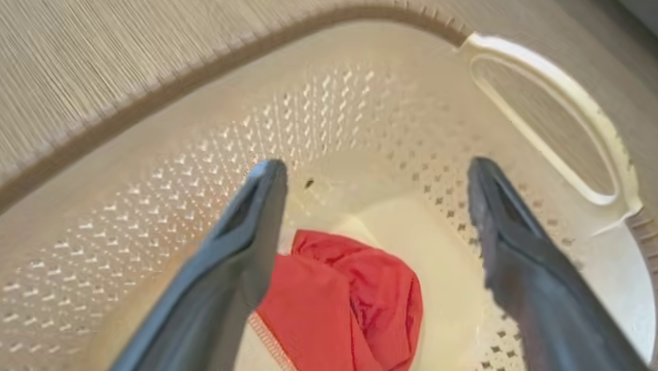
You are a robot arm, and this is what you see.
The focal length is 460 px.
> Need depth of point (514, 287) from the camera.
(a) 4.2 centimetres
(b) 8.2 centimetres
(b) 8.2 centimetres
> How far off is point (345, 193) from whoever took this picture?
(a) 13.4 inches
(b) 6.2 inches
(a) 13.4 inches
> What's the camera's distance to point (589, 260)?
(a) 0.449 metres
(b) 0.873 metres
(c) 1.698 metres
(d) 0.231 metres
(d) 0.231 metres
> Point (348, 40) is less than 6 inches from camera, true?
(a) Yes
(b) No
(b) No
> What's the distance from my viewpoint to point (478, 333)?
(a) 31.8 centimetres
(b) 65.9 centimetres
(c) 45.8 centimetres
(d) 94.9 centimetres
(a) 31.8 centimetres
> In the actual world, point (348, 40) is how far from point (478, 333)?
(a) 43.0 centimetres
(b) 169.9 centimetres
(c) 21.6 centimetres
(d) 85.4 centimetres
(c) 21.6 centimetres
